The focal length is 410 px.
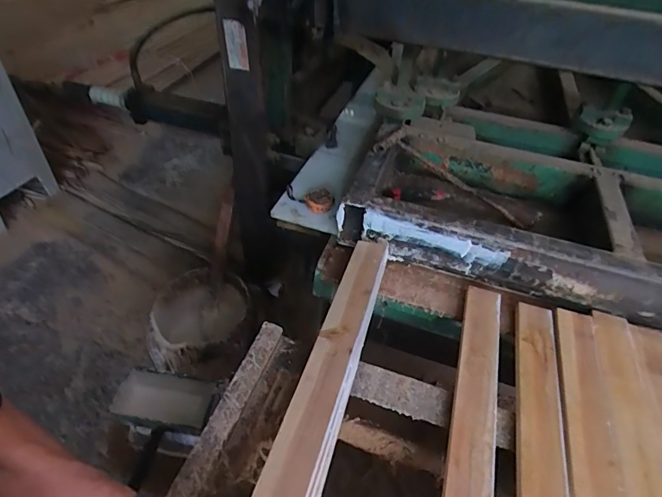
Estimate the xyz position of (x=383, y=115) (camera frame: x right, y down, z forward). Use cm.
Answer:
(12.9, -32.8, 100.1)

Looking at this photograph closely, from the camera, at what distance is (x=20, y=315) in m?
1.613

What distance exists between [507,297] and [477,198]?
0.256m

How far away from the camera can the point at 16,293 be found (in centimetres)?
171.8

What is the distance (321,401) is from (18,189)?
7.707 ft

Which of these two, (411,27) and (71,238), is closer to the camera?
(411,27)

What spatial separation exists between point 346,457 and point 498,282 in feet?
2.765

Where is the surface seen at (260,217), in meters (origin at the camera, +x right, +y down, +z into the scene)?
(-0.223, -0.097, 1.277)

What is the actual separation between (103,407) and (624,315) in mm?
1523

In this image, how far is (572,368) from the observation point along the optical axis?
632 millimetres

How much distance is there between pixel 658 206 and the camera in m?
0.879

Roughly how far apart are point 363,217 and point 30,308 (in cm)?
160.4

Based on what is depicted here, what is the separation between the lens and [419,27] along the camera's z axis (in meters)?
0.890

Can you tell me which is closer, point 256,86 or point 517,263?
point 517,263

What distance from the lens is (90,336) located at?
159.3 cm

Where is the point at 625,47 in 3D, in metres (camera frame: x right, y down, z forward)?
(0.500, -0.342, 0.690)

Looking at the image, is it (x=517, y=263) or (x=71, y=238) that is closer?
(x=517, y=263)

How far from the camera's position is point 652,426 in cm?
57.4

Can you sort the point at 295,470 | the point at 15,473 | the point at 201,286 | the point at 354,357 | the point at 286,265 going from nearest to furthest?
the point at 15,473
the point at 295,470
the point at 354,357
the point at 201,286
the point at 286,265

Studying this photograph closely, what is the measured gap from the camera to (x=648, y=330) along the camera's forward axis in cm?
71.4

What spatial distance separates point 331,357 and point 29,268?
1981 millimetres

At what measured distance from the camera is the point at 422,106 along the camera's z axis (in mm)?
970

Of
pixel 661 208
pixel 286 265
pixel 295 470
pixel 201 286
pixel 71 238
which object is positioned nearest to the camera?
pixel 295 470
